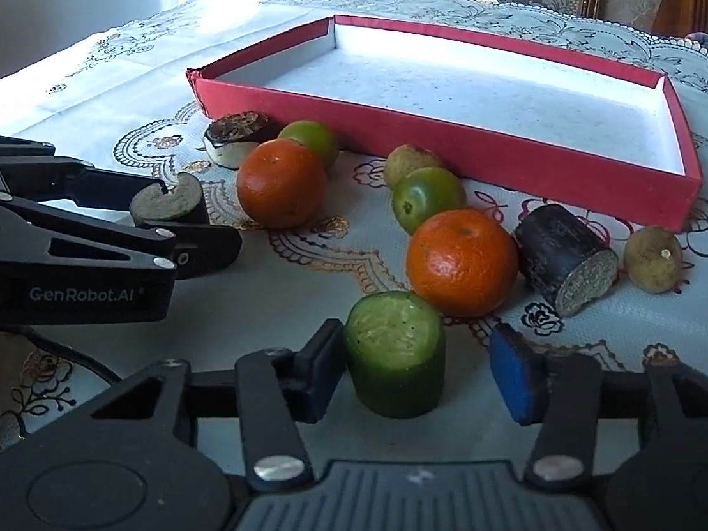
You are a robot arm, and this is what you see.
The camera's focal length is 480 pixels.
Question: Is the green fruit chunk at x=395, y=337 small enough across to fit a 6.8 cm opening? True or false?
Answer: true

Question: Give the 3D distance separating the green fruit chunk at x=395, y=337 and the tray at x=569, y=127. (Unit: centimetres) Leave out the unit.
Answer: 23.1

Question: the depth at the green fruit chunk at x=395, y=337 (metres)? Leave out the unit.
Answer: 0.139

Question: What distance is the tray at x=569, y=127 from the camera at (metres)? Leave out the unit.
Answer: 0.316

